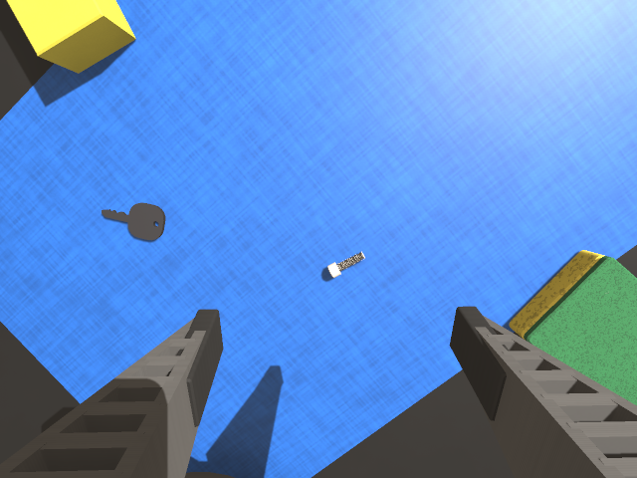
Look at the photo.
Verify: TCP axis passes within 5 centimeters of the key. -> No.
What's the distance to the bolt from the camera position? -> 24.3 centimeters.
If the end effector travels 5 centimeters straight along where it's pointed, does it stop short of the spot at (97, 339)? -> Yes.
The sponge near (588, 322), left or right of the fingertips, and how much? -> Right by 15.9 centimeters.
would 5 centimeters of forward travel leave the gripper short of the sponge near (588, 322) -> Yes.
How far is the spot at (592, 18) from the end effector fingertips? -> 24.7 centimeters.
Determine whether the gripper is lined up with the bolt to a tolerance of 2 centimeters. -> No.
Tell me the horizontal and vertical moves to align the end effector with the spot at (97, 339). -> Left by 16.7 centimeters, down by 9.9 centimeters.
